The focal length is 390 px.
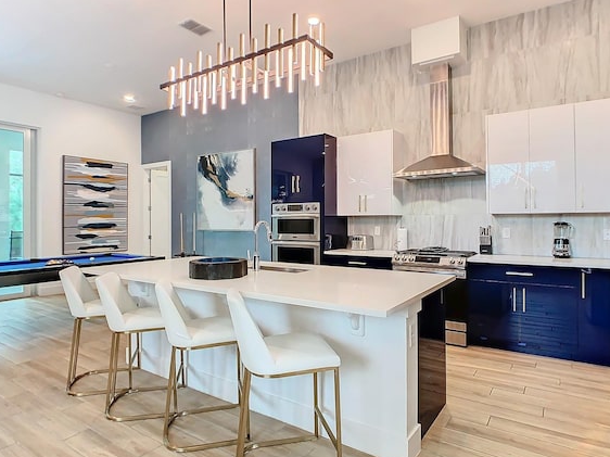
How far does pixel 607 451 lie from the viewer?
2117 mm

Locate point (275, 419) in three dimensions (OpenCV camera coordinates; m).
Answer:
(-0.19, 1.20, 2.47)

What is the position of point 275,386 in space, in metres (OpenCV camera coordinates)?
(-0.19, 1.01, 2.48)

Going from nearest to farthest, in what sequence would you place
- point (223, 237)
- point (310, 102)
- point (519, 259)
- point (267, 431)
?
point (267, 431)
point (519, 259)
point (310, 102)
point (223, 237)

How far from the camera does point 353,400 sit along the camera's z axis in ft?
7.13

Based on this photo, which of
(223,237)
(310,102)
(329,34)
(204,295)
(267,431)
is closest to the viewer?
(267,431)

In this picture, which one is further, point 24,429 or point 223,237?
point 223,237

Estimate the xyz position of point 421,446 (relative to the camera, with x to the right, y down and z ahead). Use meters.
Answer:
(0.63, 1.19, 2.14)

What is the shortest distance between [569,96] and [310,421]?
3839 millimetres

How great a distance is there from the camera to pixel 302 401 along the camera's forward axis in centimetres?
238

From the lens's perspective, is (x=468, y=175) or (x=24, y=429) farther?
(x=468, y=175)

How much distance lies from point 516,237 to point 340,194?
202 centimetres

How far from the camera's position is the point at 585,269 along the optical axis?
3.31 m

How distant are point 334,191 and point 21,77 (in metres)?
4.93

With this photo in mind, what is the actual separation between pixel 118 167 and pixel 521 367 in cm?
712

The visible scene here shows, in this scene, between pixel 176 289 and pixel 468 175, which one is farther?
pixel 468 175

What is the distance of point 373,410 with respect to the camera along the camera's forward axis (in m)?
2.10

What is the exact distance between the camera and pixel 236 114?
6.42 m

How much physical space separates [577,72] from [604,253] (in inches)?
69.4

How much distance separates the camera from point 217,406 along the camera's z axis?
2.62 meters

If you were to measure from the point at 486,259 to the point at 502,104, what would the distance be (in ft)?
5.59

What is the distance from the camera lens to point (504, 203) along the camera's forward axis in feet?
12.9

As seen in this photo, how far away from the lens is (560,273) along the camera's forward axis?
343 cm
